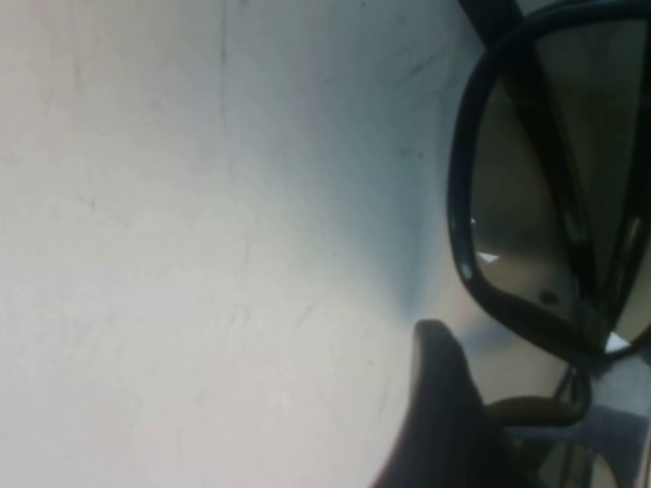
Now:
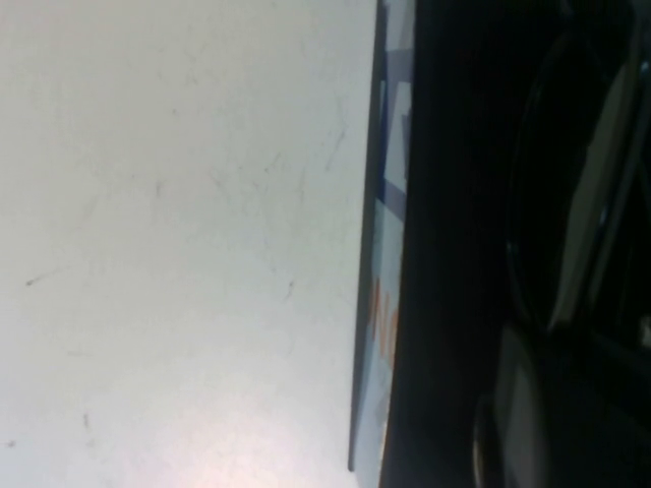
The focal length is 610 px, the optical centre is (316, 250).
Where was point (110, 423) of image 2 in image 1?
out of view
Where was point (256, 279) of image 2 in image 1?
out of view
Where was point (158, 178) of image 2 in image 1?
out of view
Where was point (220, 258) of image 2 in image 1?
out of view
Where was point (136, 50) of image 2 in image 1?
out of view
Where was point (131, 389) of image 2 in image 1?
out of view
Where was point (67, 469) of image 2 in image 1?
out of view
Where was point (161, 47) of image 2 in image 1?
out of view
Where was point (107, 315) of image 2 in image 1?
out of view
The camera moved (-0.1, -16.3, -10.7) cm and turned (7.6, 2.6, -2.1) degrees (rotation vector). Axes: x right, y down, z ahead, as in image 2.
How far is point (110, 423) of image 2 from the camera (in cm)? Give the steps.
In image 1: out of view, so can't triangulate
Depth by eye: about 19.0 cm
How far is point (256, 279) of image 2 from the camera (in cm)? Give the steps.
In image 1: out of view, so can't triangulate
Depth by eye: about 18.3 cm
